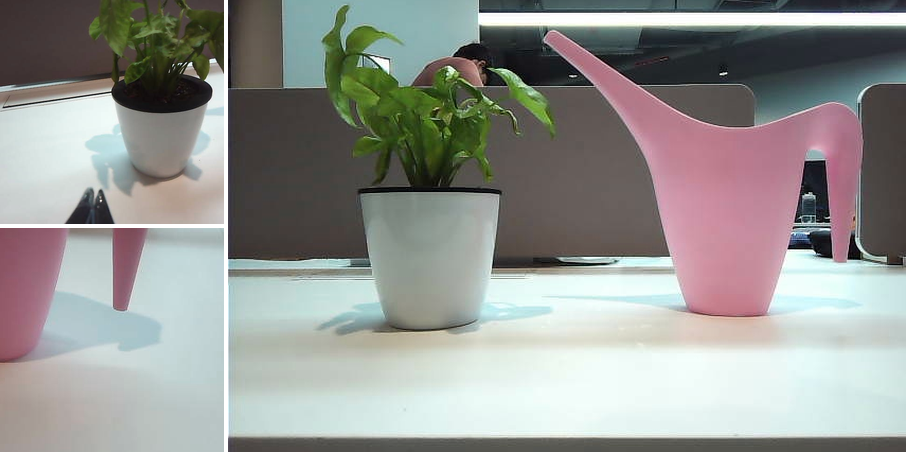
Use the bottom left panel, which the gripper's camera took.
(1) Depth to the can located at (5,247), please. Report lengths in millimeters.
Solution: Depth: 263 millimeters.
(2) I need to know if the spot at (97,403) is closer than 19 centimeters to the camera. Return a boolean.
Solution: False
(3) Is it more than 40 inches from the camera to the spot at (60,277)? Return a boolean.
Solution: False
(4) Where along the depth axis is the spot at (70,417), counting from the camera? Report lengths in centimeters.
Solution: About 28.9 centimeters.
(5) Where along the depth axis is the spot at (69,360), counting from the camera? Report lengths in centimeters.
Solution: Depth: 34.5 centimeters.
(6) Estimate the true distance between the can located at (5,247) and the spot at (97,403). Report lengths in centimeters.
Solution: I'd say 14.0 centimeters.
